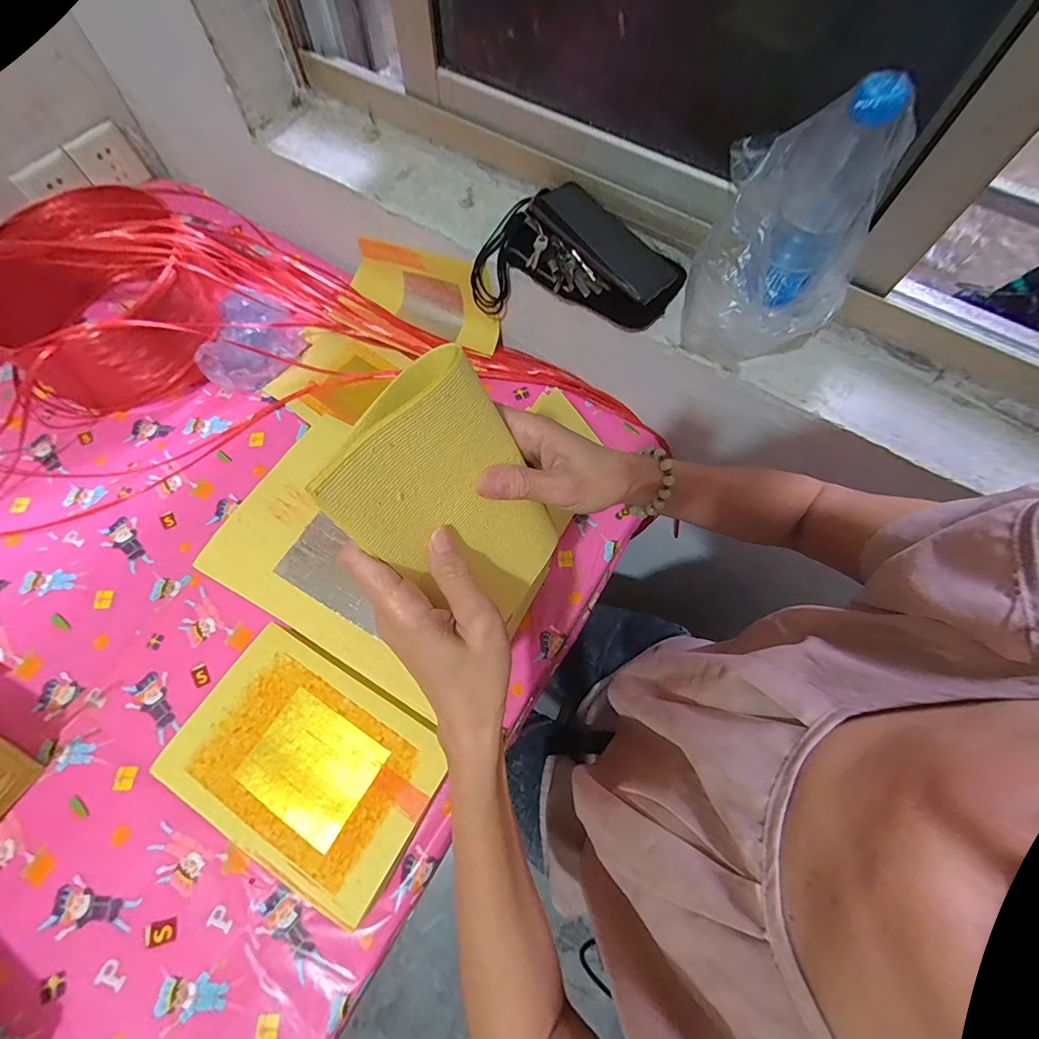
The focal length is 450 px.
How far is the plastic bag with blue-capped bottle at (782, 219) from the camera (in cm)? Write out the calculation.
Opposite edges: (858, 81), (737, 365)
Actual size ≈ 27.1 cm
Size in the image = √((858 - 737)² + (365 - 81)²) = 309 px
Distance from the camera = focal length × actual size / size in the image = 450 × 27.1 / 309 = 39.5 cm
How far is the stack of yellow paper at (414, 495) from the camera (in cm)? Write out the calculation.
Opposite edges: (356, 423), (546, 572)
Actual size ≈ 14.8 cm
Size in the image = √((546 - 356)² + (572 - 423)²) = 241 px
Distance from the camera = focal length × actual size / size in the image = 450 × 14.8 / 241 = 27.6 cm
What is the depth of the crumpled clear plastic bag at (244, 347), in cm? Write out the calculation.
Opposite edges: (273, 298), (225, 390)
Actual size ≈ 13.9 cm
Size in the image = √((273 - 225)² + (390 - 298)²) = 104 px
Distance from the camera = focal length × actual size / size in the image = 450 × 13.9 / 104 = 60.1 cm
